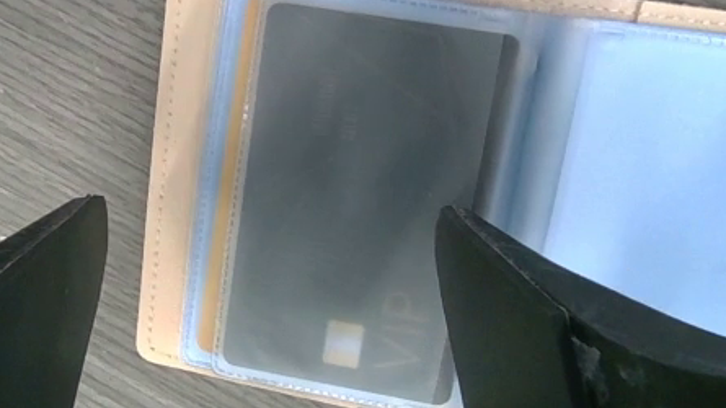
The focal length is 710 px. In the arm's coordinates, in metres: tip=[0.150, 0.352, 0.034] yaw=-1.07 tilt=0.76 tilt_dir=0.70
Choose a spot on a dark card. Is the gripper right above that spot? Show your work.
Dark card: pixel (377, 90)
Where the gripper would land: (277, 205)
Gap right in the image ≈ 0.023 m
Gap up in the image ≈ 0.027 m
Image right, in the arm's axes = (cos(yaw), sin(yaw)) = (cos(-1.07), sin(-1.07)) = (0.480, -0.877)
Image up, in the arm's axes = (-sin(yaw), cos(yaw)) = (0.877, 0.480)
Move = gap right × image right + gap up × image up = 0.023 × (0.480, -0.877) + 0.027 × (0.877, 0.480) = (0.035, -0.007) m
Target = tip + move = (0.150, 0.352) + (0.035, -0.007) = (0.185, 0.345) m
Distance to move = √(0.035² + (-0.007)²) = 0.036 m
Lined up (within 0.02 m)? 0.036 ≥ 0.02, so no
